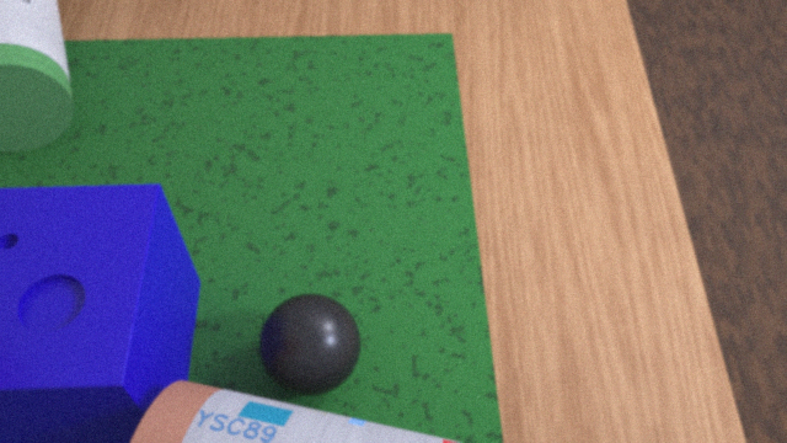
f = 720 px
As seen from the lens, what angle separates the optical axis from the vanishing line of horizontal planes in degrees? 55
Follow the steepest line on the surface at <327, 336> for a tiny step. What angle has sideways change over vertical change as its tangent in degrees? 60
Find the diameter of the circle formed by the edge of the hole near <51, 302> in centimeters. 2.1
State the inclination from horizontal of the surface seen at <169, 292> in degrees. 90
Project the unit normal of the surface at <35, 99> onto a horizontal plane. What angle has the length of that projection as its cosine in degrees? 0
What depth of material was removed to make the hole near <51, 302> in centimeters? 0.3
